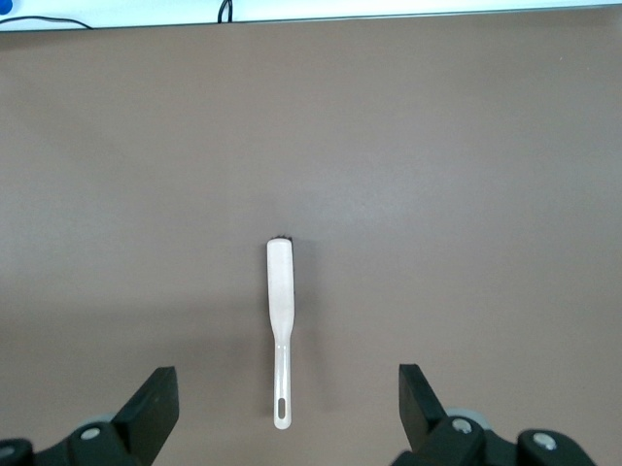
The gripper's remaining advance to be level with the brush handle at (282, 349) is 39 centimetres.
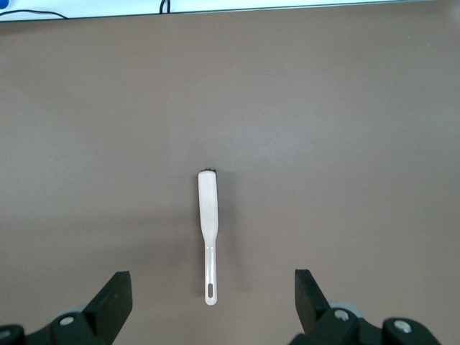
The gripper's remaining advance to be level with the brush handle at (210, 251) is 42 centimetres.
